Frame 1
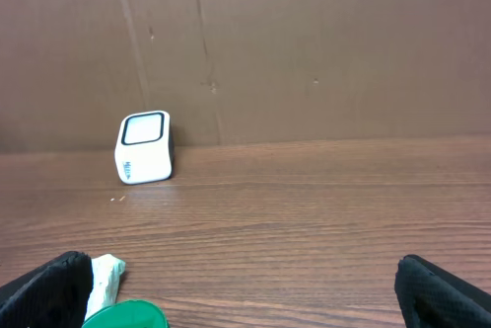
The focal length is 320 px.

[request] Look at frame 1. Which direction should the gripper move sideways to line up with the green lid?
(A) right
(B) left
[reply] B
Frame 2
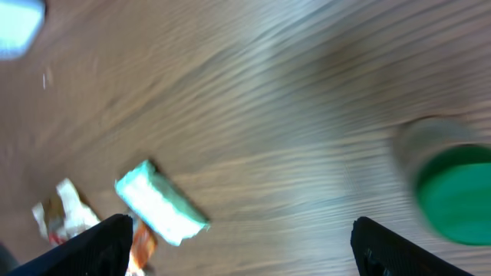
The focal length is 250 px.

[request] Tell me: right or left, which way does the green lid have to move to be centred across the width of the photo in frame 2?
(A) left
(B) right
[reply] A
